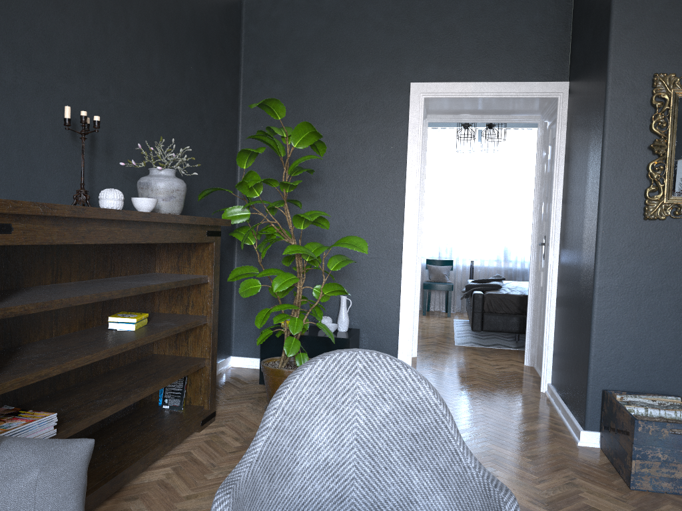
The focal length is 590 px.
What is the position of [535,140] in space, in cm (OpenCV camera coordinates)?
(284, -183, 864)

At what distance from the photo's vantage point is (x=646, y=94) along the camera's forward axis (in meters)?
3.15

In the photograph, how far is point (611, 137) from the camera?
10.5ft

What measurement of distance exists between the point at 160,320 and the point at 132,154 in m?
0.91

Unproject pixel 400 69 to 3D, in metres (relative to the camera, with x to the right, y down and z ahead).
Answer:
(0.45, -1.49, 4.50)

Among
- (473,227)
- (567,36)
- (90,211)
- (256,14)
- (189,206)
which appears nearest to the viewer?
(90,211)

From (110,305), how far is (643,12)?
3174 mm

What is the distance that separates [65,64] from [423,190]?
11.3ft

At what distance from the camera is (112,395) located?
2.57 m

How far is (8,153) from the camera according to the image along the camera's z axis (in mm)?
2308

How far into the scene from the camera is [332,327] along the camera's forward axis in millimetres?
4272

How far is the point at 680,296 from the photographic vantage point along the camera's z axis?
3.16 metres

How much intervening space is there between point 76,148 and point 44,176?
268mm

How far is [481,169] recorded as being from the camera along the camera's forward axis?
8.83 m

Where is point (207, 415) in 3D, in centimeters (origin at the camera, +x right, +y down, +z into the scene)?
(-75, 85, 331)

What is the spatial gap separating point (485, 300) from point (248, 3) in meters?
3.69

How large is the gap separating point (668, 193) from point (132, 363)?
2.99m

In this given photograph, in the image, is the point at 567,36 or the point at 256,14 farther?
the point at 256,14

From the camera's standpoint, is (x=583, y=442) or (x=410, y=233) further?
(x=410, y=233)

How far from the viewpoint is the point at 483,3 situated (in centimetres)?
437

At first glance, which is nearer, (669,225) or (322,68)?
(669,225)

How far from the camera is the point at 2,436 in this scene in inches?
55.0

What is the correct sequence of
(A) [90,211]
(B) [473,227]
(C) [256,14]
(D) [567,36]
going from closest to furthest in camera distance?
1. (A) [90,211]
2. (D) [567,36]
3. (C) [256,14]
4. (B) [473,227]
